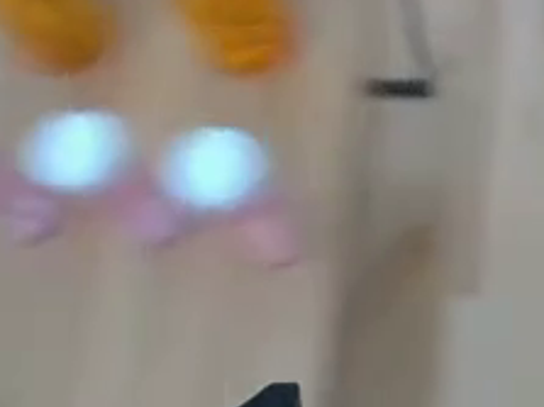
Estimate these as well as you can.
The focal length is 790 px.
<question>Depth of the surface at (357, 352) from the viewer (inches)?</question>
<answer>16.6 inches.</answer>
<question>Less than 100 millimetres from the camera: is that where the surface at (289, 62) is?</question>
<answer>No.</answer>
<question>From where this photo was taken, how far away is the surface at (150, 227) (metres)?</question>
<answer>0.311 metres.</answer>
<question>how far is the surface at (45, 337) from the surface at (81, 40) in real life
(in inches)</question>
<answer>4.8 inches.</answer>
